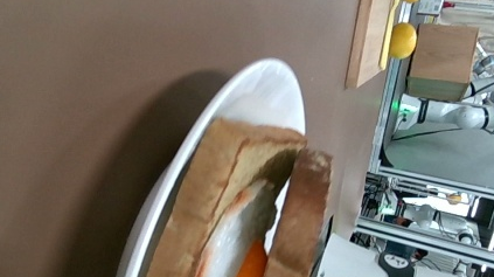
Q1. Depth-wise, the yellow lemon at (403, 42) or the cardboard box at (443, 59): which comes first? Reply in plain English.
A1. The yellow lemon is closer.

